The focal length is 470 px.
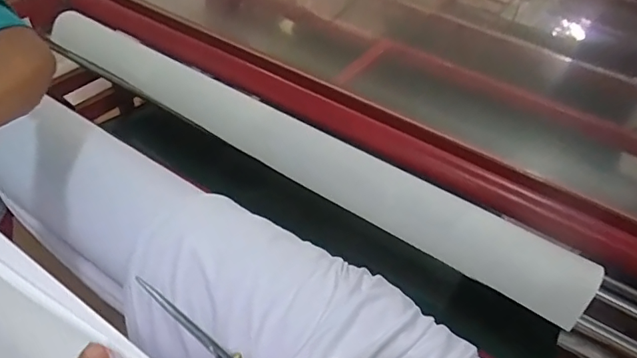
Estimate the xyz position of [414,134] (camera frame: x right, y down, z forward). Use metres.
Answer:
(0.240, -0.111, 1.193)

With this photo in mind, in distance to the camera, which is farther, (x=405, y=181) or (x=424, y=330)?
(x=405, y=181)

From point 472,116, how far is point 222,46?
784 mm

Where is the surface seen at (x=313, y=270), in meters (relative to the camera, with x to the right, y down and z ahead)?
(-0.008, 0.141, 0.708)

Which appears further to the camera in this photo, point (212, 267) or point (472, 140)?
point (472, 140)

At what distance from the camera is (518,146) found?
1.248m

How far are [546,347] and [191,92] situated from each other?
4.435ft

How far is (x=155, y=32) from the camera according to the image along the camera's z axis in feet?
5.102

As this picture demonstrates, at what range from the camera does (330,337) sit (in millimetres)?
624

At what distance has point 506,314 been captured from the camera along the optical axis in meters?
1.502

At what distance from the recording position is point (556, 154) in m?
1.179

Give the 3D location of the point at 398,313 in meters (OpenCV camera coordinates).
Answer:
(0.110, 0.185, 0.634)

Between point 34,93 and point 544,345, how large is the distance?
1.542 meters

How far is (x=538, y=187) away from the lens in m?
1.058

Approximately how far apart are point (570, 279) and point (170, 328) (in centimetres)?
81.7

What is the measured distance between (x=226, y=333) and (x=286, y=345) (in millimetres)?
93

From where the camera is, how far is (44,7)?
1.605m

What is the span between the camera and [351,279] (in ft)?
2.272

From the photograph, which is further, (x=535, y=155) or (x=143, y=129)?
(x=143, y=129)

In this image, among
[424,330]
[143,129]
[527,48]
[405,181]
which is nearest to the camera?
[424,330]

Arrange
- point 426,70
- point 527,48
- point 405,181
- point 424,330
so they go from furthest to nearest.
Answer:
point 527,48
point 426,70
point 405,181
point 424,330

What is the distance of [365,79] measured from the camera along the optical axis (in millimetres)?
1618

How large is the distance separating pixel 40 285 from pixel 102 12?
1.413 metres
